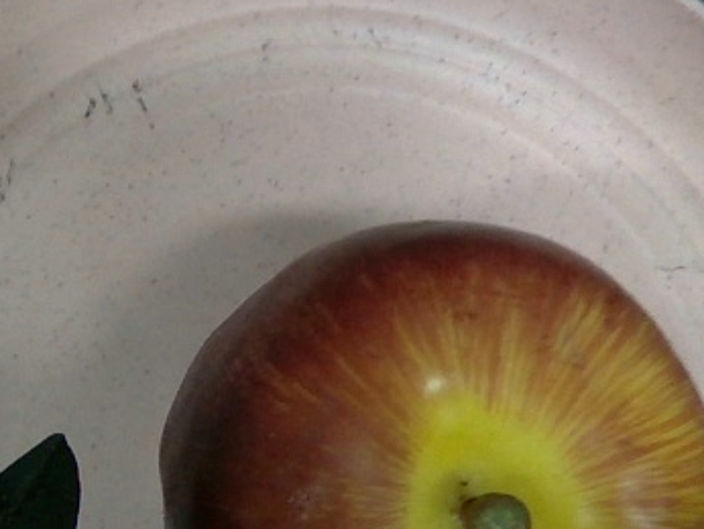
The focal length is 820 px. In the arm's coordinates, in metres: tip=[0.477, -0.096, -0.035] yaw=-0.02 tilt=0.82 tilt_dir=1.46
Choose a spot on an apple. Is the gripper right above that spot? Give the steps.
Apple: at (452, 527)
Spot straight below the gripper: (415, 464)
Error right in the picture ~ 0.002 m
Error up in the picture ~ -0.008 m
Picture right, in the arm's axes = (cos(yaw), sin(yaw)) = (cos(-0.02), sin(-0.02)) = (1.000, -0.020)
Picture up, in the arm's axes = (-sin(yaw), cos(yaw)) = (0.020, 1.000)
Move = error right * picture right + error up * picture up = 0.002 * (1.000, -0.020) + (-0.008) * (0.020, 1.000) = (0.002, -0.008) m
Goal = tip + move = (0.477, -0.096) + (0.002, -0.008) = (0.479, -0.104) m
Distance to move = sqrt(0.002**2 + (-0.008)**2) = 0.008 m
Lined up (within 0.02 m)? 0.008 < 0.02, so yes
